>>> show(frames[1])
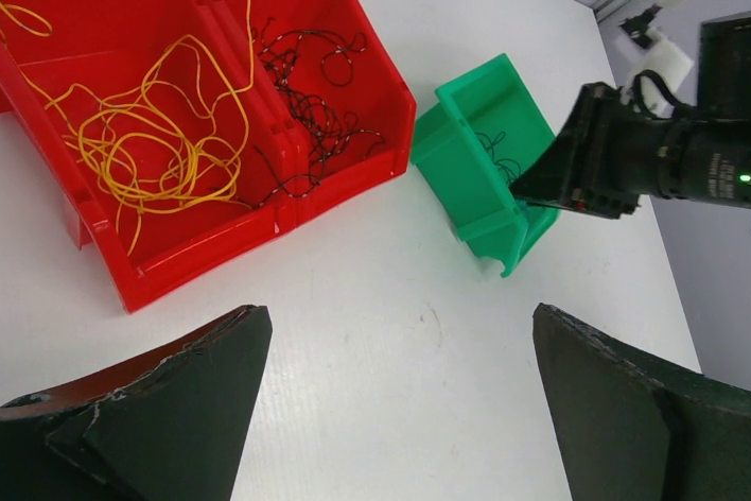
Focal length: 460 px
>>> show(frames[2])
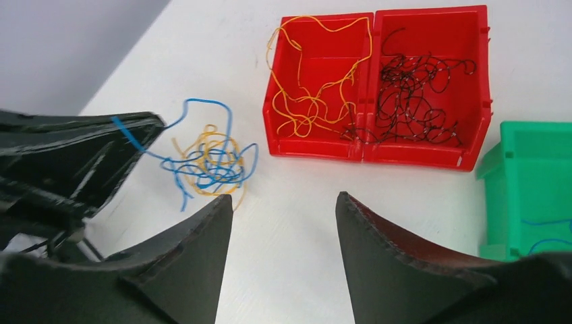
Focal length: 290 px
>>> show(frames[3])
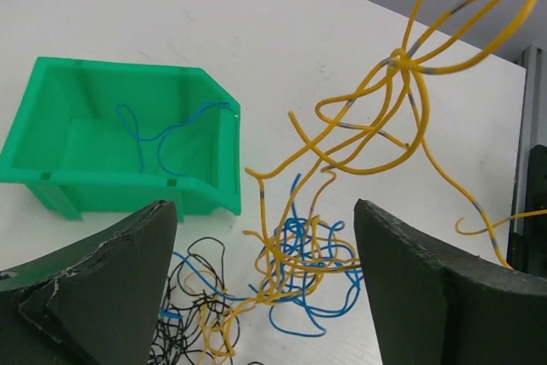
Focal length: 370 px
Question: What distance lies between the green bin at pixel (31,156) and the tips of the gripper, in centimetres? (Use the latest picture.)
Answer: 23.4 cm

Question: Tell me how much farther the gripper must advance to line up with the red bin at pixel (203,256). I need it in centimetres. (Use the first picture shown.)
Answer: 9.9 cm

